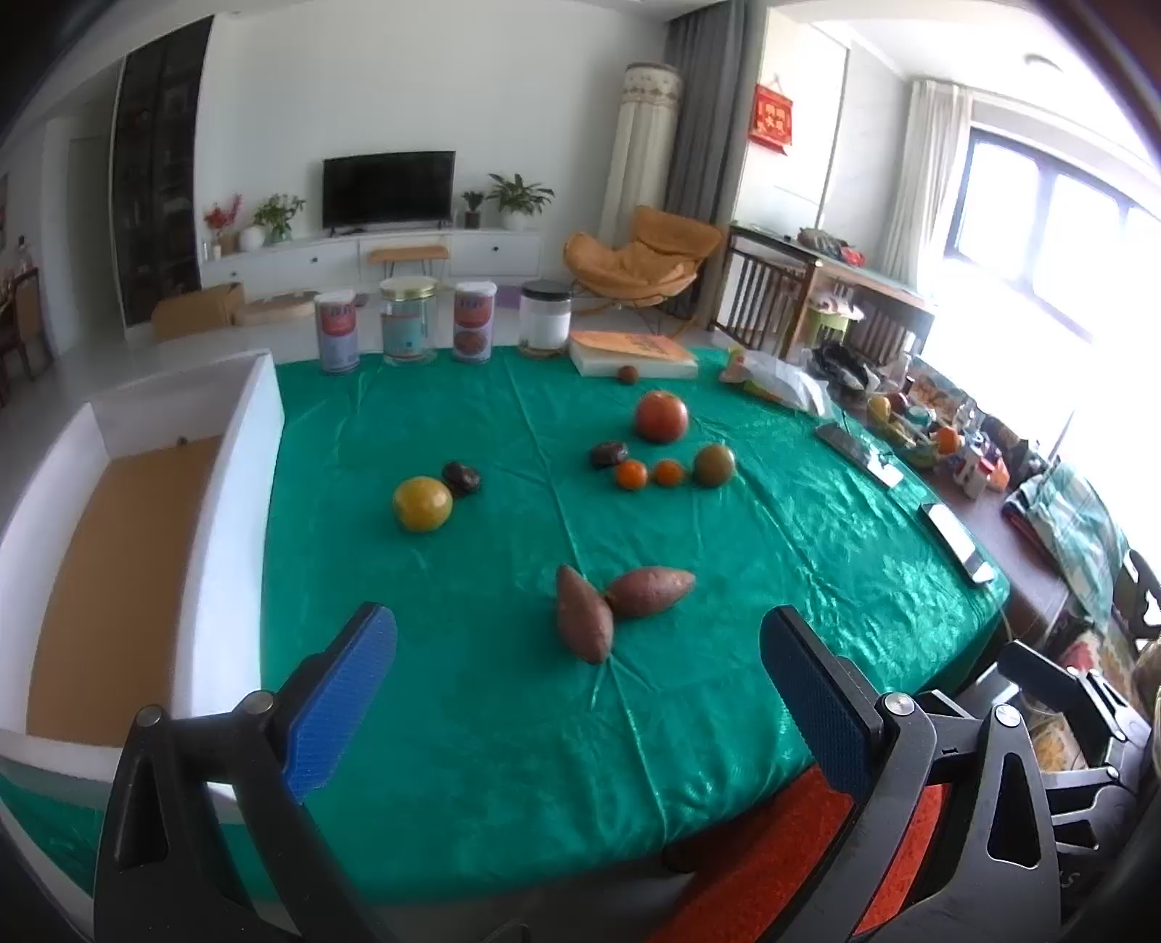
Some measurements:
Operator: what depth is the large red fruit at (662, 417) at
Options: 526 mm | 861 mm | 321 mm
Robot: 526 mm
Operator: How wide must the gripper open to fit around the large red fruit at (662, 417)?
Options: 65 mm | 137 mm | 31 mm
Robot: 65 mm
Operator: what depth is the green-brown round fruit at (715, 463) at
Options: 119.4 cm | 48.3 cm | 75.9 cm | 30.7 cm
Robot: 48.3 cm
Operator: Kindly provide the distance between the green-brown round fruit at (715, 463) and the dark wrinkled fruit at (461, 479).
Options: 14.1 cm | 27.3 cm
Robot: 27.3 cm
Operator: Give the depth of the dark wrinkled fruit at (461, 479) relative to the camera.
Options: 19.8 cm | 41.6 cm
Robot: 41.6 cm
